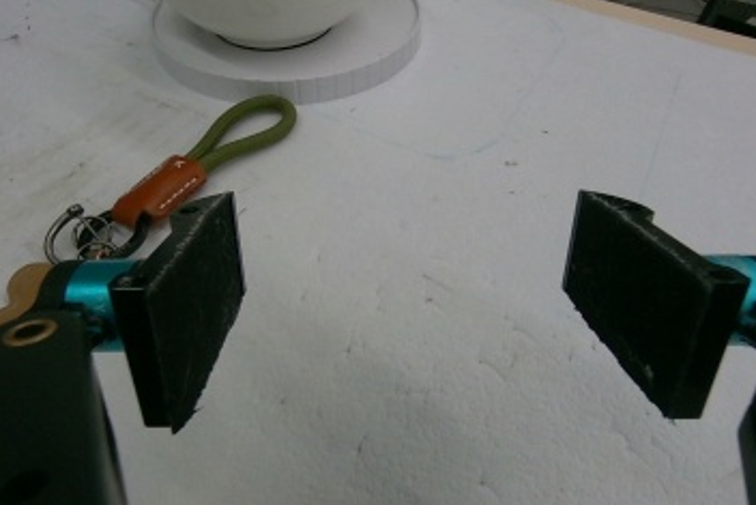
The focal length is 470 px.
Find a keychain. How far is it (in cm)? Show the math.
Position in the image: (175, 179)
Edge pixels: (50, 261), (295, 110)
Span in the image = sqrt((295 - 50)^2 + (261 - 110)^2) = 288 px
Actual span ≈ 12.8 cm
Distance = focal length * actual span / span in the image = 470 * 12.8 / 288 = 20.9 cm
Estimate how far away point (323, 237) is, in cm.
19.5
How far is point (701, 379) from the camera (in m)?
0.076
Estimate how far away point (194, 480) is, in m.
0.136
